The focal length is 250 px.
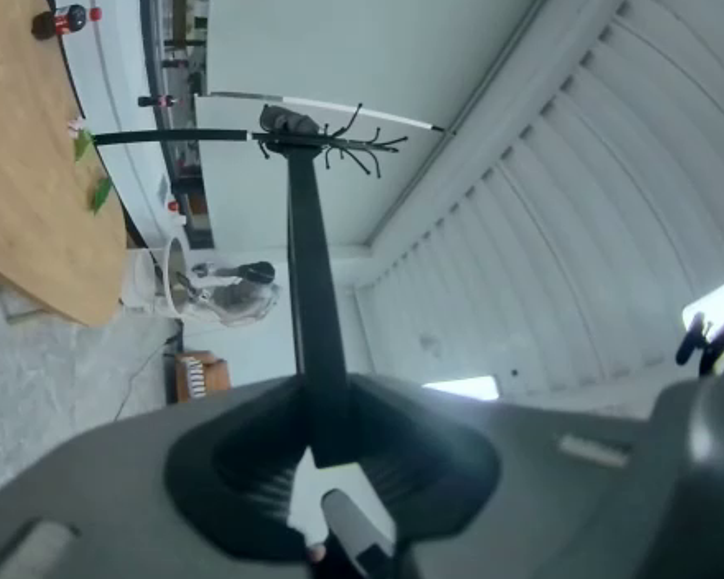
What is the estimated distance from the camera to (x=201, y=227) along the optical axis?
2294mm

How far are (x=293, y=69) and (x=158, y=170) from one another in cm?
110.7

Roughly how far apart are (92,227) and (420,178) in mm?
2406

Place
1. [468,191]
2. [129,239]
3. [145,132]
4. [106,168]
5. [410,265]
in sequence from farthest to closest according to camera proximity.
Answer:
[410,265] → [468,191] → [129,239] → [106,168] → [145,132]

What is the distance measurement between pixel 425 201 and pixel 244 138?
1800 mm

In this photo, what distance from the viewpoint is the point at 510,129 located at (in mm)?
1514

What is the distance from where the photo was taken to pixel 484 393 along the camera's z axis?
1.805 meters

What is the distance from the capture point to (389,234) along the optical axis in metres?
2.834

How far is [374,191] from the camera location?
2.259 metres

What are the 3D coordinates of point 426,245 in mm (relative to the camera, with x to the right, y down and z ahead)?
(732, -475, 2745)

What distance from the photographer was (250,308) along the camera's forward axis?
1.943 meters

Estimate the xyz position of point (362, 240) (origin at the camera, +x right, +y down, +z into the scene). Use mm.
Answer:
(19, -618, 3130)

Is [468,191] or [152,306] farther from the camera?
[468,191]

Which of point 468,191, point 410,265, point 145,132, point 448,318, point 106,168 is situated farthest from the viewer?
point 410,265

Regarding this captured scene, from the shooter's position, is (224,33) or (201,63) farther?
(201,63)

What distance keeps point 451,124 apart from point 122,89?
7.231ft

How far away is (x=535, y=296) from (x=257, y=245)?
2.621 m

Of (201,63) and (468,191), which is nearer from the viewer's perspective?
(201,63)

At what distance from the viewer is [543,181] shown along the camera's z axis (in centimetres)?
153.1

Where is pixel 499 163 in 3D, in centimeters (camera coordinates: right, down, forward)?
(117.2, -99.2, 180.7)

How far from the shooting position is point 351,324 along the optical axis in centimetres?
379.0

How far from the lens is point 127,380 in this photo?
1289 millimetres

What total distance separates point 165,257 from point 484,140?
7.925ft
